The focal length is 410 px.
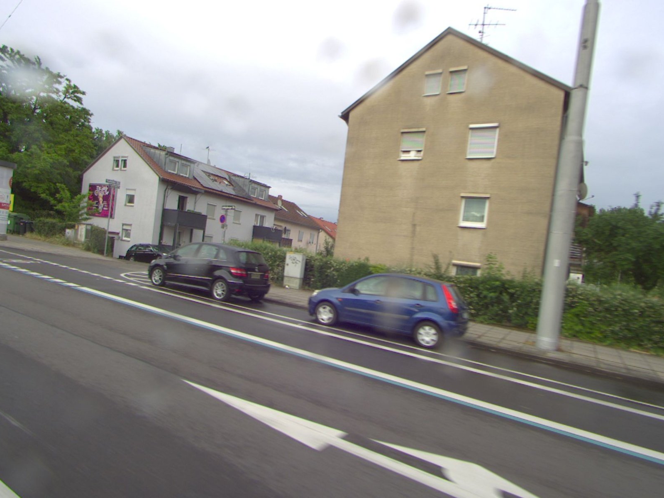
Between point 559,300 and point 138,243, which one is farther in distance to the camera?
point 138,243

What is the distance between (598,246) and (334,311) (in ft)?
32.4

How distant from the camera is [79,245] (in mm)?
23152

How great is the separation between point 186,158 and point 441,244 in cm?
2951

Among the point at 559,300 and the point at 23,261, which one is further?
the point at 23,261

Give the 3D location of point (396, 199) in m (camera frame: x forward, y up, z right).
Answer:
(18.56, 2.14, 2.89)

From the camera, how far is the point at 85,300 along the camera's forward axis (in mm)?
8975

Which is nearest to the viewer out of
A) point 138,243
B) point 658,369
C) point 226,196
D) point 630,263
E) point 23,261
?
point 658,369

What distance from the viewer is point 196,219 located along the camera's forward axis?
107 ft

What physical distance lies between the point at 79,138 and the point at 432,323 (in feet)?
136

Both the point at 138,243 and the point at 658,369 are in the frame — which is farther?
the point at 138,243

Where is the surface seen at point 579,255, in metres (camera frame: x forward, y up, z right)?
(16.17, -0.23, 9.53)

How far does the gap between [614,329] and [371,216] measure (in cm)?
1030

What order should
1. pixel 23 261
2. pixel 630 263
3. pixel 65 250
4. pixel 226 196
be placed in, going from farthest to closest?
pixel 226 196 → pixel 65 250 → pixel 23 261 → pixel 630 263

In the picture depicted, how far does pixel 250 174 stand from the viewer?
168 ft

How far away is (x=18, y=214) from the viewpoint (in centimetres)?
3218

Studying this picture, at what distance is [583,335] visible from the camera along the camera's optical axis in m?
12.1

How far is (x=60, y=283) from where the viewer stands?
10871 mm

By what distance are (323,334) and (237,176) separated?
3906 cm

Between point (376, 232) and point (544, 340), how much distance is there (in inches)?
391

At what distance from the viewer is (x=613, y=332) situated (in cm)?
1181

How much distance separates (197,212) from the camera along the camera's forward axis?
33.8 meters

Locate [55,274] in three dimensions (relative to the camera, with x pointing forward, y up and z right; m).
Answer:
(12.60, -0.77, -8.73)
